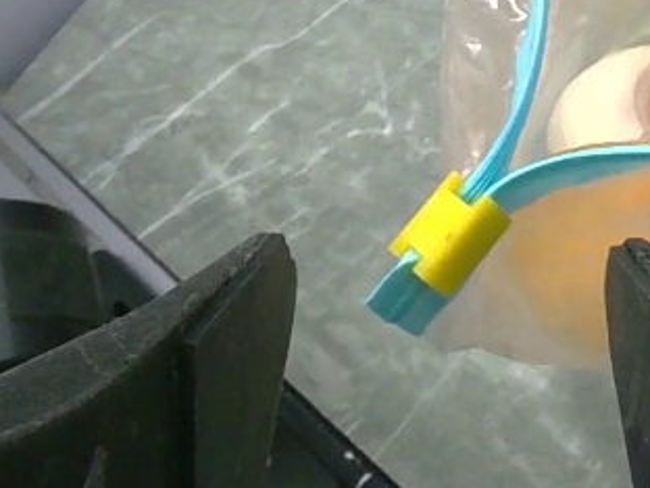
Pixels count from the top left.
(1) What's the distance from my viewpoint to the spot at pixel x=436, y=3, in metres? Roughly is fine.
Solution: 0.45 m.
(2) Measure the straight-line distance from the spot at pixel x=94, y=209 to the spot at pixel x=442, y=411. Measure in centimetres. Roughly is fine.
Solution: 24 cm.
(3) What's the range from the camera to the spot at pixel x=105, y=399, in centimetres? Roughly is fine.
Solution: 9 cm.
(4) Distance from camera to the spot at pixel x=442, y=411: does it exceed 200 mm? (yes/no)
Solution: Yes.
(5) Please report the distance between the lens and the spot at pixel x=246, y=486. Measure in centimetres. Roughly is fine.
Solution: 13 cm.
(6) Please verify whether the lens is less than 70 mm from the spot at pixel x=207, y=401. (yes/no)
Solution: No.
